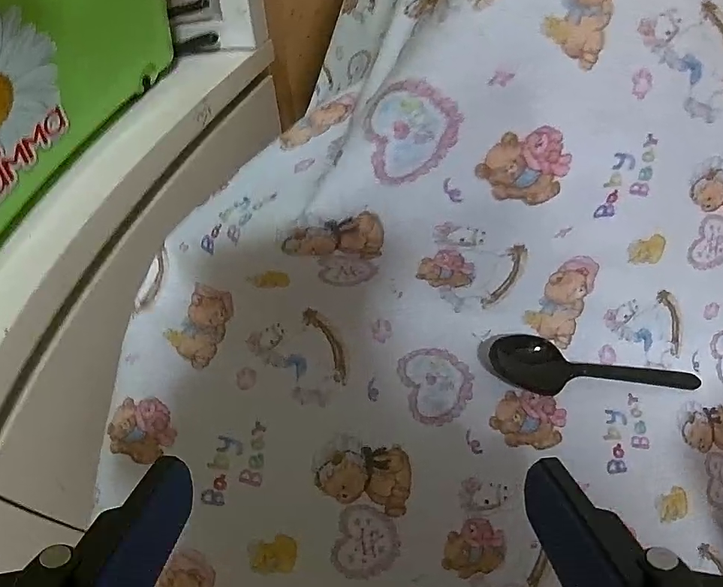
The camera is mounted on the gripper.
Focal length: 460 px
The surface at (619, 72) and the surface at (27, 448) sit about 34.0 cm from each other.
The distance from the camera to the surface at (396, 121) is 12.9 cm.
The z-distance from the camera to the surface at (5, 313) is 19.9 cm.
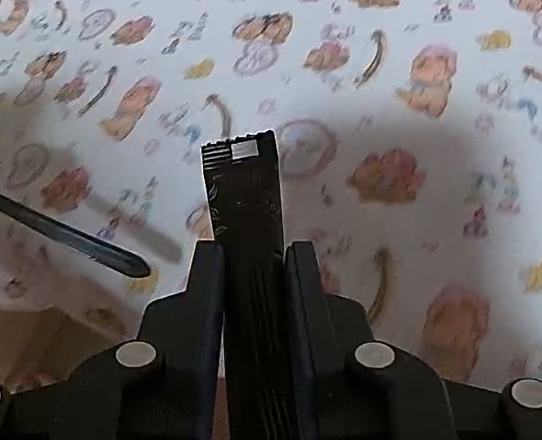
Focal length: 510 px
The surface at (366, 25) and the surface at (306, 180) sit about 10.6 cm from each other.
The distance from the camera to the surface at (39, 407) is 7.1 cm.
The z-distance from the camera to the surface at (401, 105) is 23.3 cm.
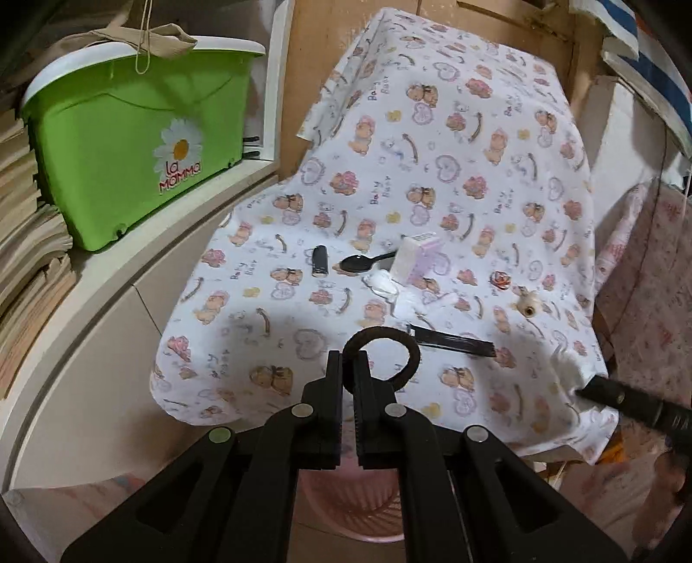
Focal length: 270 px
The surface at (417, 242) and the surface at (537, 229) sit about 20.9 cm from each other.
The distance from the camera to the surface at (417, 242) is 26.5 cm.
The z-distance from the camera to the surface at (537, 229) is 30.1 cm.
